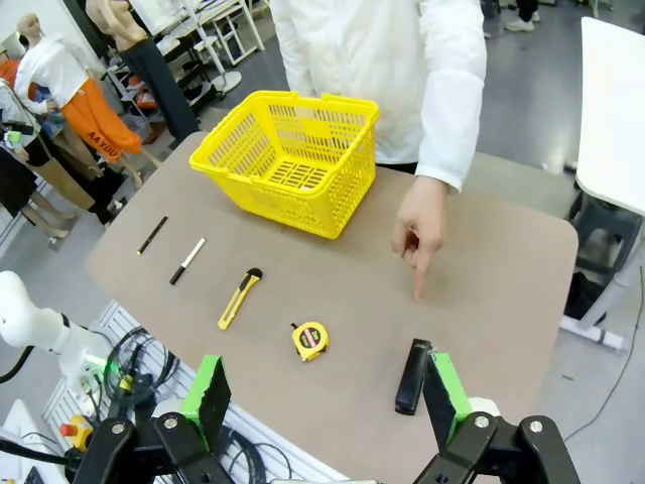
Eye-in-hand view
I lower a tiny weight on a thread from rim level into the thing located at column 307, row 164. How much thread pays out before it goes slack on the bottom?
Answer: Approx. 18.3cm
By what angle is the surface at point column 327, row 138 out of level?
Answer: Approx. 84°
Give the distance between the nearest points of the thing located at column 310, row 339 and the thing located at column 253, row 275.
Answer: Approx. 13.1cm
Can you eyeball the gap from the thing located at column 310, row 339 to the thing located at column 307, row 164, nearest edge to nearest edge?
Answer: Approx. 15.7cm
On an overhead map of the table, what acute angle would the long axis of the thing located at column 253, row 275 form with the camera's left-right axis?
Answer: Approx. 59°
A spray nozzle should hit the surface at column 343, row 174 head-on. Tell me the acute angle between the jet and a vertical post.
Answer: Approx. 75°
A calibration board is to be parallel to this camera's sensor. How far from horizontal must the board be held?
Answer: Approx. 38°
